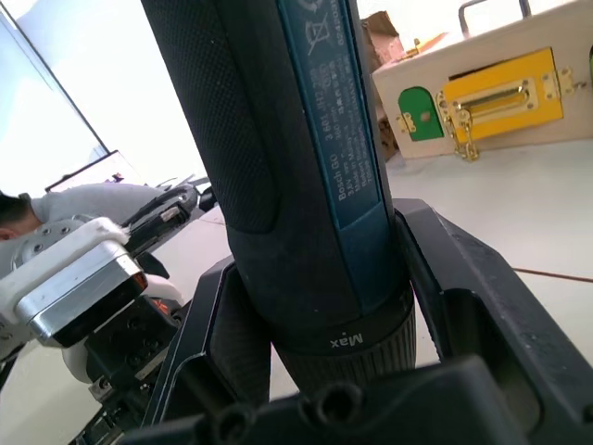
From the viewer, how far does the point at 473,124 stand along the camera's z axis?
39.6cm

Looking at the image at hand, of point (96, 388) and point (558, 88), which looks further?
point (558, 88)

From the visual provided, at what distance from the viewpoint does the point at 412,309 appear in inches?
3.18

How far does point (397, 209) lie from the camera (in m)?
0.080

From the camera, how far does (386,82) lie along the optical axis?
46.4cm

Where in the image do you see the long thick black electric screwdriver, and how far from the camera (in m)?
(306, 177), 0.059 m

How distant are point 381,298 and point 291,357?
0.084 feet

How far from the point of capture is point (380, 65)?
1.946ft

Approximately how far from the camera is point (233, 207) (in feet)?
0.213

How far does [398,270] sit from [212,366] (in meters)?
0.040

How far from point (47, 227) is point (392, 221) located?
0.612ft

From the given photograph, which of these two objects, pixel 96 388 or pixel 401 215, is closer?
pixel 401 215

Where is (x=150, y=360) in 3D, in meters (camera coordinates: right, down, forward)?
(-0.062, 0.060, 0.154)

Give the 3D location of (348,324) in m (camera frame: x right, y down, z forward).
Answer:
(0.010, 0.021, 0.072)

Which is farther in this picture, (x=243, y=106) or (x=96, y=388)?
(x=96, y=388)

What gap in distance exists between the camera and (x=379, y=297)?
0.236 feet

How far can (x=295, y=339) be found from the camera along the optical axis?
0.252 ft

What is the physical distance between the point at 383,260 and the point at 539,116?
0.381 m
